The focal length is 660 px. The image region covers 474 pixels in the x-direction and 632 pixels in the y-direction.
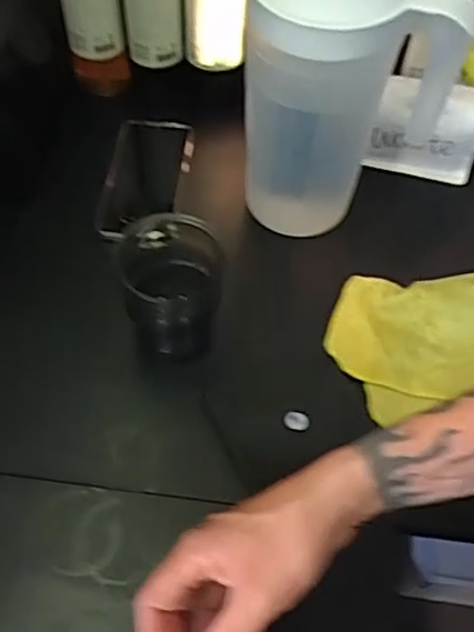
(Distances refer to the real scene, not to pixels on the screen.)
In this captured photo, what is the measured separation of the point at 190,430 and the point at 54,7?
1.496ft

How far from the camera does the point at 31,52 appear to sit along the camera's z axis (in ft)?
2.213

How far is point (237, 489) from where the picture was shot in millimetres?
517

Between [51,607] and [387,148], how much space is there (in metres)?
0.542

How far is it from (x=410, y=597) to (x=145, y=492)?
1044 mm

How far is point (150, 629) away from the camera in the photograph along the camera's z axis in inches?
14.66

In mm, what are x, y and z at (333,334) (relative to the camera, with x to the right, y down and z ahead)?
(85, 17, 588)

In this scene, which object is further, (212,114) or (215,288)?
(212,114)

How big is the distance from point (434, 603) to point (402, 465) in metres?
1.142

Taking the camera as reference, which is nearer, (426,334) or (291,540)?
(291,540)

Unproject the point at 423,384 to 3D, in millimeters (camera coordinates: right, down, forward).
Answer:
(159, 59, 569)

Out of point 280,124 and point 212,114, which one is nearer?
point 280,124

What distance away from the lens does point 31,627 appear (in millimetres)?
448

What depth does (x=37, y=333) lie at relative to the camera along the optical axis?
0.628 meters

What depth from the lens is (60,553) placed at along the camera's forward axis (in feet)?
1.589

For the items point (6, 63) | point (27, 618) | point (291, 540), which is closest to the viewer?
point (291, 540)

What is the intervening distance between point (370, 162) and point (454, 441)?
1.361 feet

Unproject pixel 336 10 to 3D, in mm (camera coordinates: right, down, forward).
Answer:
(67, -207, 461)

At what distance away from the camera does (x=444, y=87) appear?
1.789 feet

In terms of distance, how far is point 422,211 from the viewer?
28.08 inches

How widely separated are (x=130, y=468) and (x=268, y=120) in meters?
0.317

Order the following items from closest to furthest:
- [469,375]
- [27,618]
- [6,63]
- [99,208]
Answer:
[27,618] < [469,375] < [6,63] < [99,208]

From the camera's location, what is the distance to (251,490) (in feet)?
1.699
